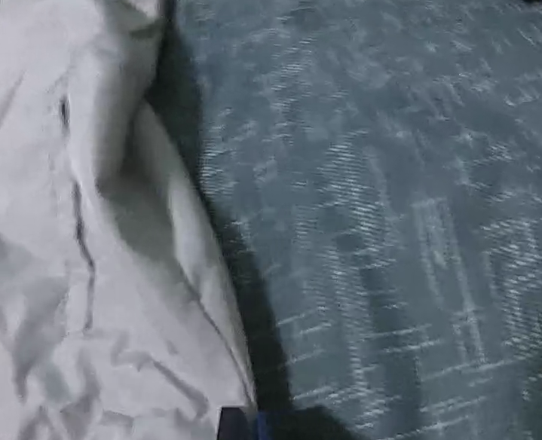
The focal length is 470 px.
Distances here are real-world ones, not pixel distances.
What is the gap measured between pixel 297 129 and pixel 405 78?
0.04m

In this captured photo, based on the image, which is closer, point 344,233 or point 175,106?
point 344,233

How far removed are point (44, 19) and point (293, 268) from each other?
250 millimetres

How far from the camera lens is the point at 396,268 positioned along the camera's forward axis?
0.13 meters

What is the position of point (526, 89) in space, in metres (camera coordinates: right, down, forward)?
(0.084, -0.047, 0.134)

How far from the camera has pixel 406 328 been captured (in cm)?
12.4

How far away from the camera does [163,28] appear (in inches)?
8.99

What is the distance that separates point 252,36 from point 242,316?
0.416ft

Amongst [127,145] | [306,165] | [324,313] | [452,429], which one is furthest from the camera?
[127,145]

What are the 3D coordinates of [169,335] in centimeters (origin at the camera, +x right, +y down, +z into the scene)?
(-3.3, 3.7, 14.3)

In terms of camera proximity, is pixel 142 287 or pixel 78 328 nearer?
pixel 142 287

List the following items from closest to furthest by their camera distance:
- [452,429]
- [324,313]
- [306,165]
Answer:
1. [452,429]
2. [324,313]
3. [306,165]

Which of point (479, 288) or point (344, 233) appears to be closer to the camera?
point (479, 288)

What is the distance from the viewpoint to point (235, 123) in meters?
0.18

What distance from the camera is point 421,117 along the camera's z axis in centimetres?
14.8

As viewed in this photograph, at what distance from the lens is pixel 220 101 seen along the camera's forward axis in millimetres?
193

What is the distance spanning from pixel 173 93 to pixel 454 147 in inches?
5.15

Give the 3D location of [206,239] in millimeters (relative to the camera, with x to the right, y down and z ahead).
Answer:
(-22, 7, 157)

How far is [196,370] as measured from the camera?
0.14 metres

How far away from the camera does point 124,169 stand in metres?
0.18

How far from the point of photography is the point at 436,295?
0.407 ft

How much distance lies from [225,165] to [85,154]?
58mm

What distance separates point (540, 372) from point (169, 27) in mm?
235
